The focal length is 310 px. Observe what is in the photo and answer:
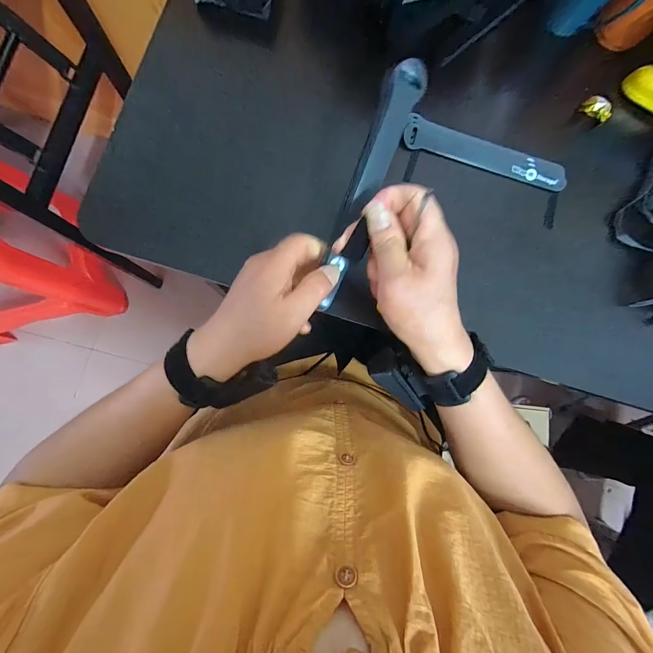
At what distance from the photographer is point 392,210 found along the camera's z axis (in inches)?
9.23

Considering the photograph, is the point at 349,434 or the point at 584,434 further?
the point at 584,434

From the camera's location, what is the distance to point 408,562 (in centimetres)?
18.9

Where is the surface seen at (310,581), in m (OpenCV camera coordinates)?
(-0.009, 0.153, 0.187)

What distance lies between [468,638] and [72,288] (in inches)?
40.79

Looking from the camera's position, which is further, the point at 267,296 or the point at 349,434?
the point at 349,434

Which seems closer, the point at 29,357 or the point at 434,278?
the point at 434,278

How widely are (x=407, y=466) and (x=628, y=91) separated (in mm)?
538

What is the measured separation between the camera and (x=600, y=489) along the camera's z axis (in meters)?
1.09

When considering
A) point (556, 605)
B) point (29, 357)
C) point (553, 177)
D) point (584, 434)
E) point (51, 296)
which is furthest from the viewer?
point (29, 357)

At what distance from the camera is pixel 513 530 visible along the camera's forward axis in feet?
0.88

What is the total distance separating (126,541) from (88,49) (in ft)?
2.56

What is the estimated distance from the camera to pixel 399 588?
182mm

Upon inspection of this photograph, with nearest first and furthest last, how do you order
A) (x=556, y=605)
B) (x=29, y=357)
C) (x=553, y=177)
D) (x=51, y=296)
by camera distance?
(x=556, y=605)
(x=553, y=177)
(x=51, y=296)
(x=29, y=357)

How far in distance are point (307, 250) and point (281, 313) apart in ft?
0.21

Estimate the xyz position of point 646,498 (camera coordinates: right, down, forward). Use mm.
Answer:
(724, 388, 706)

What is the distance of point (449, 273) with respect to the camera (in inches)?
8.87

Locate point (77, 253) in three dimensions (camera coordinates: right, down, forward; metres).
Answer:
(-0.631, -0.186, 0.792)

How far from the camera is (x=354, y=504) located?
0.752ft

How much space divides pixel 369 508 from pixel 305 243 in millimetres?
213

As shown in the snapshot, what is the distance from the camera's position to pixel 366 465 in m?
0.25

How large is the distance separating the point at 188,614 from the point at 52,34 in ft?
3.37

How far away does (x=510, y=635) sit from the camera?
179 millimetres
